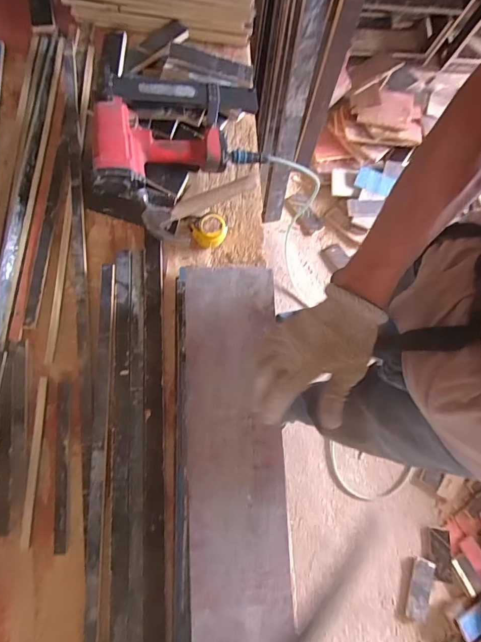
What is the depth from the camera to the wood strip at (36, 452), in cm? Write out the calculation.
Opposite edges: (44, 376), (24, 549)
True size across the view ≈ 30.6 cm
Apparent size = √((44 - 24)² + (549 - 376)²) = 174 px
Focal length ≈ 360 px
Distance from the camera = focal length × true size / apparent size = 360 × 30.6 / 174 = 63.3 cm
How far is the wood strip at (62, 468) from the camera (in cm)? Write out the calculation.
Opposite edges: (63, 380), (61, 555)
True size across the view ≈ 30.4 cm
Apparent size = √((63 - 61)² + (555 - 380)²) = 175 px
Distance from the camera = focal length × true size / apparent size = 360 × 30.4 / 175 = 62.5 cm
